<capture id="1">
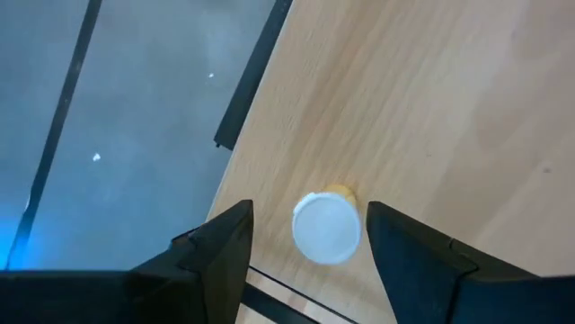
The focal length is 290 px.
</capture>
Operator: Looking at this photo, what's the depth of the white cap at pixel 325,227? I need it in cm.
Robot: 11.0
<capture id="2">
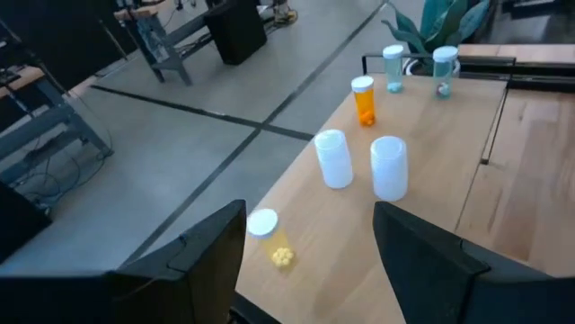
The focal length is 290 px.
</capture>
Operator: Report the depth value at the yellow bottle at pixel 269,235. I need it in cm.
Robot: 24.1
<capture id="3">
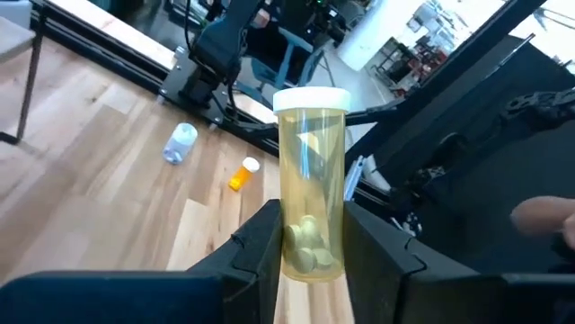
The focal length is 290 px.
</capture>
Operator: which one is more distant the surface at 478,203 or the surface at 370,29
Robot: surface at 370,29
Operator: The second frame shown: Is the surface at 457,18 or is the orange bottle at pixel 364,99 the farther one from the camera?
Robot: surface at 457,18
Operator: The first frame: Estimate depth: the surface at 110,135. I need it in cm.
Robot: 93.4
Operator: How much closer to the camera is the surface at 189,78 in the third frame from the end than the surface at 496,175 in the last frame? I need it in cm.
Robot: 93.4
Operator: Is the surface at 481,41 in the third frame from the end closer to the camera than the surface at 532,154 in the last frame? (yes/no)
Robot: Yes.
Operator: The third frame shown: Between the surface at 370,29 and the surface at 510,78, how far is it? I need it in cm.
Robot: 288.8
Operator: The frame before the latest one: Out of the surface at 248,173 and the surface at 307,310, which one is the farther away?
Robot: surface at 248,173
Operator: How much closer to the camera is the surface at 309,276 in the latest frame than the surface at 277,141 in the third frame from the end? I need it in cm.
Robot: 8.0
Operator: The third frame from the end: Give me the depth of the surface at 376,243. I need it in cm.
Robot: 9.6
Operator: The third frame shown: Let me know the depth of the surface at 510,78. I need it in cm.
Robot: 204.8
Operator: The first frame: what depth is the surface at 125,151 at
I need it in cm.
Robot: 92.7
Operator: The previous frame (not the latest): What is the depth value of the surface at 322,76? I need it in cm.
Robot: 265.3
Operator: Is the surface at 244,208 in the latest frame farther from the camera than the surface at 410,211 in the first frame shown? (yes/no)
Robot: Yes.
